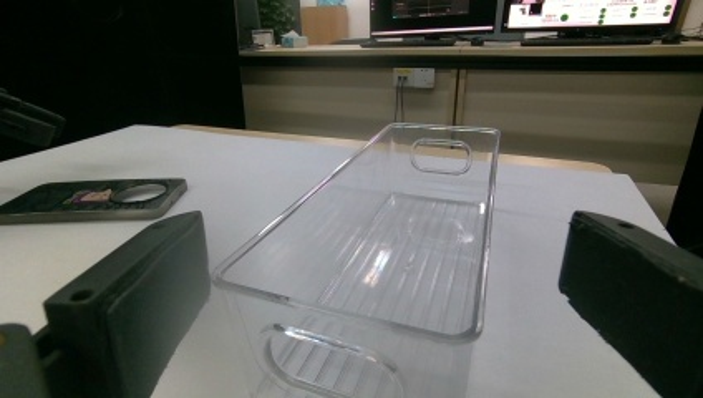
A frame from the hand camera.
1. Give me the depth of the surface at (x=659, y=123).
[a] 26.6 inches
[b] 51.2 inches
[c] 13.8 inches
[b]
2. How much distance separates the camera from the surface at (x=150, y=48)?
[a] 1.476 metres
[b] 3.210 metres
[a]
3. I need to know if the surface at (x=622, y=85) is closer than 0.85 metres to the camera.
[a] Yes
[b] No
[b]
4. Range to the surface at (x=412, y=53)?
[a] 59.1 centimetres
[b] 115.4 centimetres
[b]
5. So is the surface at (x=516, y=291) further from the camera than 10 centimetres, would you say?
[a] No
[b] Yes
[b]
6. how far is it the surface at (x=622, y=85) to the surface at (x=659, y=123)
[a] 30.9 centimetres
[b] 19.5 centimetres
[b]
